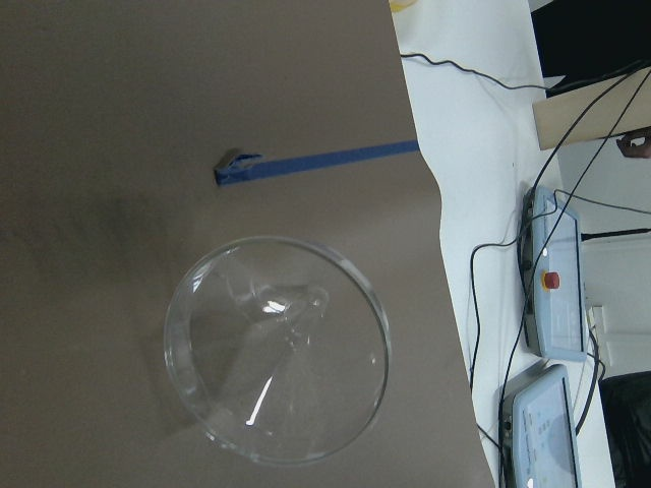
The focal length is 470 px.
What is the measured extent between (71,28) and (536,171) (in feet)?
2.831

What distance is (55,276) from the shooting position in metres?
0.215

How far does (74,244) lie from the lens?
0.223 m

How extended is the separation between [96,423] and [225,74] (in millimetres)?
209

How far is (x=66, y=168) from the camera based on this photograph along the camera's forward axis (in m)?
0.224

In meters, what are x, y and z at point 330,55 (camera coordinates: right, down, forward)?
(0.004, -0.147, 0.364)

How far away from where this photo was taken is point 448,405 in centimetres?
42.9

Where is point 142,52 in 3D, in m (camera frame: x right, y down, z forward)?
(-0.100, -0.106, 0.257)

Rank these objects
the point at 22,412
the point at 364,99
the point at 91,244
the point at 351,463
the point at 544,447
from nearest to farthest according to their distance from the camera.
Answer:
the point at 22,412, the point at 91,244, the point at 351,463, the point at 364,99, the point at 544,447

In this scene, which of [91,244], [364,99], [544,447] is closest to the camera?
[91,244]

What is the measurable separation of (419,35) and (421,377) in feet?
1.596

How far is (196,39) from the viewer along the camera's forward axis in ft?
0.925

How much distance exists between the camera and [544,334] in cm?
78.3

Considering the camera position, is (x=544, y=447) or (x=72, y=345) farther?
(x=544, y=447)

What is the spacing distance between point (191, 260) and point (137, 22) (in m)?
0.133

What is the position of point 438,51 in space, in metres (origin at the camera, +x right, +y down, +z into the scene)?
(0.168, -0.288, 0.697)

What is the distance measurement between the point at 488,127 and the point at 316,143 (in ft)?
1.762

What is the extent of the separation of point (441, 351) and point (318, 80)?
257mm

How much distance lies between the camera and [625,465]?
1.325 meters

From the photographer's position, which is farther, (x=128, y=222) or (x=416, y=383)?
(x=416, y=383)

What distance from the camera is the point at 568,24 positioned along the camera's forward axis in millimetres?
1182

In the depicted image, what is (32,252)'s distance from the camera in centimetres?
21.0

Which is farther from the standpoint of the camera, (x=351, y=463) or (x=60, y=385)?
(x=351, y=463)
